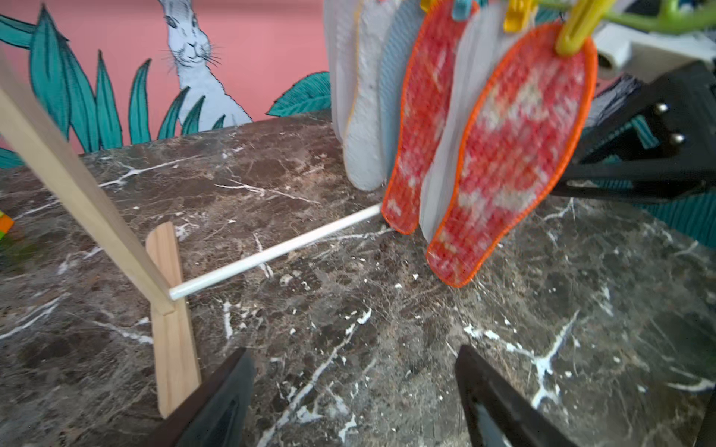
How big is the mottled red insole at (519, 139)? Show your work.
Physical span ≈ 21.4 cm
Edge pixels: (456, 286), (556, 54)
Span in pixels = sqrt((556 - 456)^2 + (286 - 54)^2) = 253 px
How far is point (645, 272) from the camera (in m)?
0.36
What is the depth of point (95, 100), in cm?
41.6
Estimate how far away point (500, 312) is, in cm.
29.9
